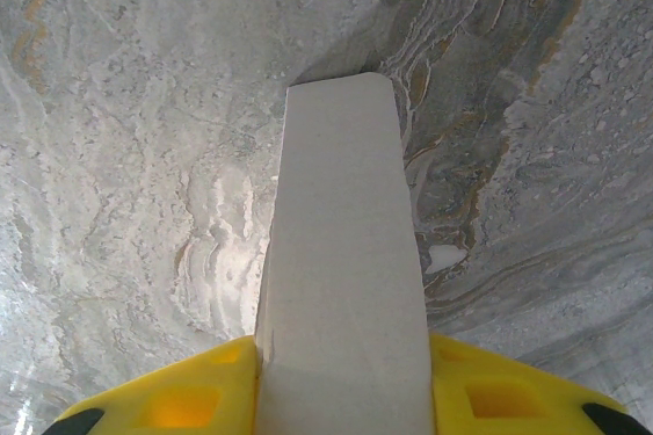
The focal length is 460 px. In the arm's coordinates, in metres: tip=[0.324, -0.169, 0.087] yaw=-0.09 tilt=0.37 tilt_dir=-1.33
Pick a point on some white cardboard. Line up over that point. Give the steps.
White cardboard: pixel (341, 336)
Where the gripper would land: (306, 131)
Error right in the picture ≈ 0.000 m
Error up in the picture ≈ 0.017 m (measured parallel to the ground, though from here the point appears below the landing spot)
Picture right, in the arm's axes = (cos(yaw), sin(yaw)) = (cos(-0.09), sin(-0.09)) = (0.996, -0.090)
Picture up, in the arm's axes = (-sin(yaw), cos(yaw)) = (0.090, 0.996)
Move = error right × picture right + error up × picture up = 0.000 × (0.996, -0.090) + 0.017 × (0.090, 0.996) = (0.002, 0.017) m
Goal = tip + move = (0.324, -0.169) + (0.002, 0.017) = (0.326, -0.152) m
Length of the move = √(0.002² + 0.017²) = 0.017 m
Lined up already (within 0.02 m)? 0.017 < 0.02, so yes
